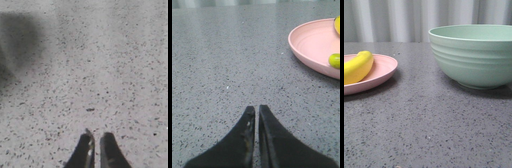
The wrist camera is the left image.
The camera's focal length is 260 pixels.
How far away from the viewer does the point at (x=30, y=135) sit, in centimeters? 17.9 centimeters
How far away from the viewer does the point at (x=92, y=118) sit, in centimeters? 18.4 centimeters
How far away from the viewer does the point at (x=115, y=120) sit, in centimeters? 18.0 centimeters
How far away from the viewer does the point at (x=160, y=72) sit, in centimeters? 21.8 centimeters
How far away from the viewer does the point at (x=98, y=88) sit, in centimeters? 21.0 centimeters
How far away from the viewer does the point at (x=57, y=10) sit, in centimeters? 35.1 centimeters
